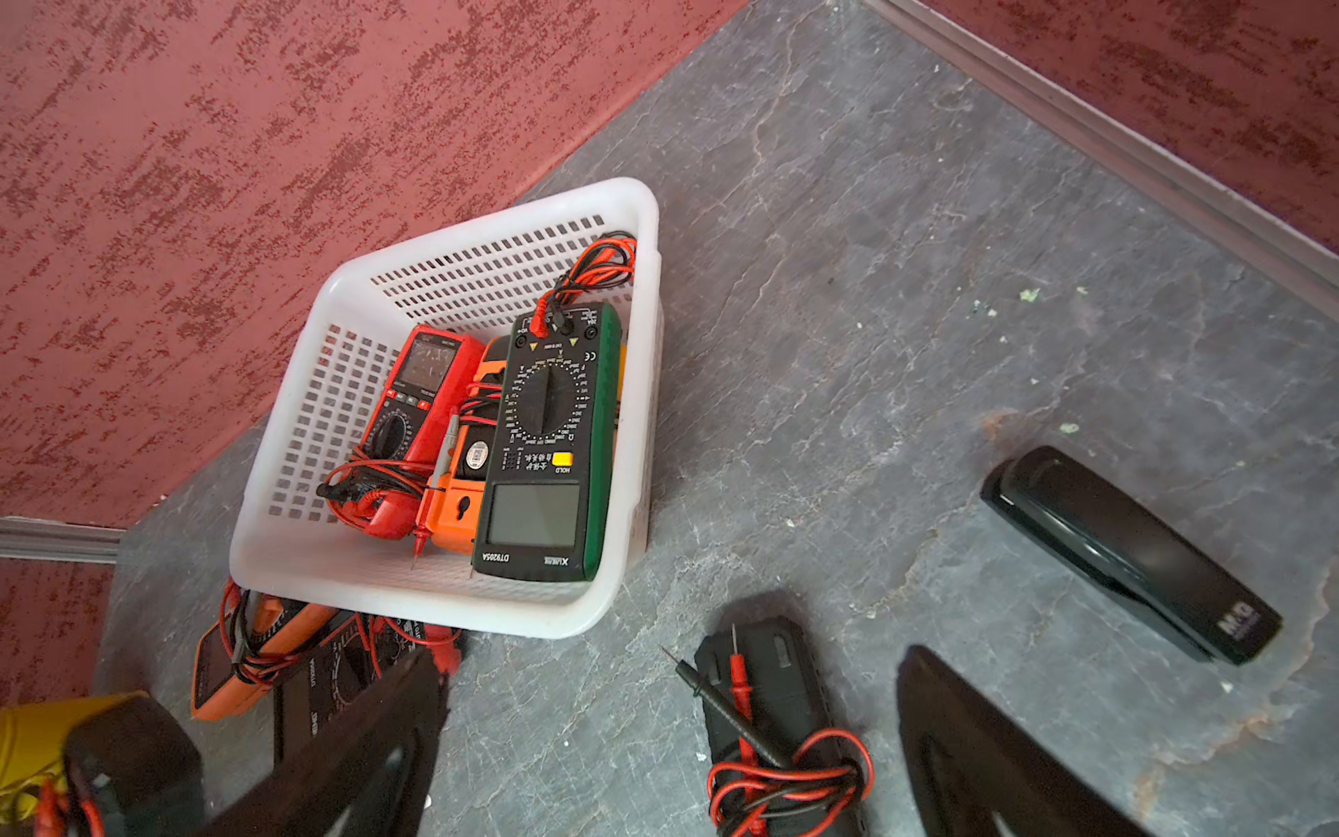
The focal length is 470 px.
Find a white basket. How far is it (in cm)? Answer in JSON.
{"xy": [471, 274], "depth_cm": 40.0}
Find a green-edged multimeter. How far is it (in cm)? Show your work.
Pixel: (551, 463)
Opposite edges: (532, 580), (579, 305)
Size in the image = sqrt((579 - 532)**2 + (580 - 305)**2) = 279 px
Actual size ~ 16.7 cm
Depth = focal length * actual size / size in the image = 470 * 16.7 / 279 = 28.1 cm
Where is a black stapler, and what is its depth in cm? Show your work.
Pixel: (1081, 518)
Opposite edges: (1104, 592), (1159, 519)
Size in the image = sqrt((1159 - 1104)**2 + (592 - 519)**2) = 91 px
Actual size ~ 4.3 cm
Depth = focal length * actual size / size in the image = 470 * 4.3 / 91 = 22.2 cm
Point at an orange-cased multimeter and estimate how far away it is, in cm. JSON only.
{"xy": [439, 356], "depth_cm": 41.3}
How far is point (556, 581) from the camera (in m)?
0.273
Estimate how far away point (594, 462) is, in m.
0.286
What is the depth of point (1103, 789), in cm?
21.0
